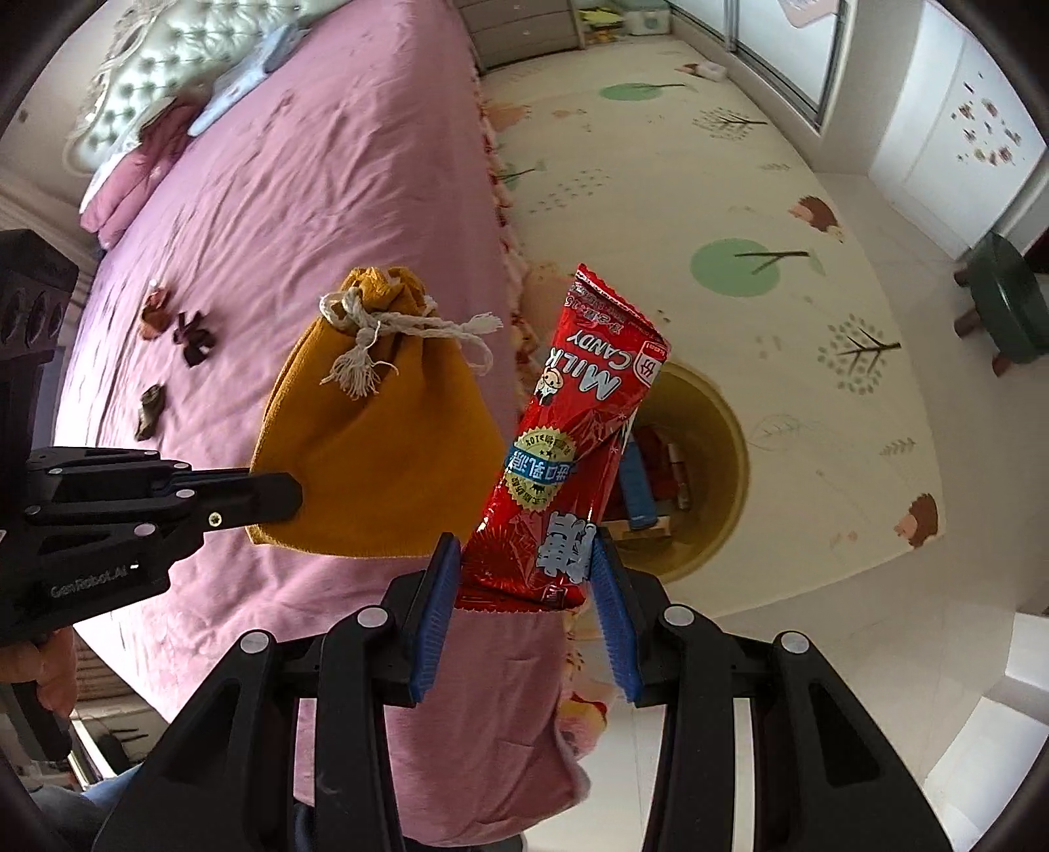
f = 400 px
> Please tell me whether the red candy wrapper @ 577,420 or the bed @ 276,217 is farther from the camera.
the bed
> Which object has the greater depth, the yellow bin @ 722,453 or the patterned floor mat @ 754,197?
the patterned floor mat
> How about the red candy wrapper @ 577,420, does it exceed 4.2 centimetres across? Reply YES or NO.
NO.
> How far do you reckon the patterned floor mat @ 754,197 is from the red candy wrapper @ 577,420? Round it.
Around 100 centimetres, point to point.
